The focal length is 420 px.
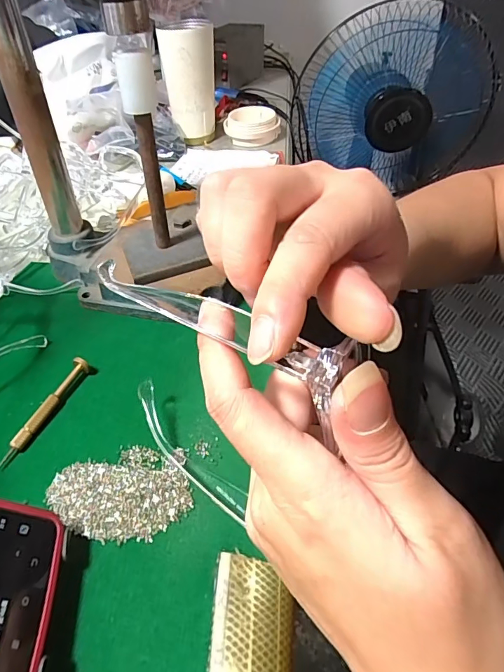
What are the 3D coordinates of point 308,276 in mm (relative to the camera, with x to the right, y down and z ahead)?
(17, -20, 135)

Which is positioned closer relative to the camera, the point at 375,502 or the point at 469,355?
the point at 375,502

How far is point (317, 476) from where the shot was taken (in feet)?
0.460

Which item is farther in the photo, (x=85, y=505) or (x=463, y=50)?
(x=463, y=50)

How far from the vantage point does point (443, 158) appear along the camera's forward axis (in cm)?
77.8

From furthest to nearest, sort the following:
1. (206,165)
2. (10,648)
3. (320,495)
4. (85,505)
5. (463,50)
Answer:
1. (463,50)
2. (206,165)
3. (85,505)
4. (10,648)
5. (320,495)

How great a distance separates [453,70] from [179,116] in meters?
0.483

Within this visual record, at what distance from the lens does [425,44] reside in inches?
26.63

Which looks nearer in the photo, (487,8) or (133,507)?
(133,507)

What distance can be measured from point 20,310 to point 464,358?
0.761 m

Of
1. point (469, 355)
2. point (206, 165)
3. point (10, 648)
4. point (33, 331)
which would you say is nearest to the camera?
point (10, 648)

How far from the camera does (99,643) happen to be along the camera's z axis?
0.744 feet

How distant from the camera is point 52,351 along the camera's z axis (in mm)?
344

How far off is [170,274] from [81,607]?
227 millimetres

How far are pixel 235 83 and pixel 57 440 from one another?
796 millimetres

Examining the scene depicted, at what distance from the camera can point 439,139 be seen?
71.9 centimetres

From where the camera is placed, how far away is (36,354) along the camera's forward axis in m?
0.341

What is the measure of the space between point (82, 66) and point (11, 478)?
22.45 inches

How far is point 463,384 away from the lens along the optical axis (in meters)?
0.795

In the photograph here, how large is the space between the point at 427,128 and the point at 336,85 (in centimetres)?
16.4

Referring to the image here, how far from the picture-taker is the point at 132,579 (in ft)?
0.802

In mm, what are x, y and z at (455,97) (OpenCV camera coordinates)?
(359, -429, 724)

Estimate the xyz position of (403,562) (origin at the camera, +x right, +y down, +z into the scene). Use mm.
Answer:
(40, 60, 133)
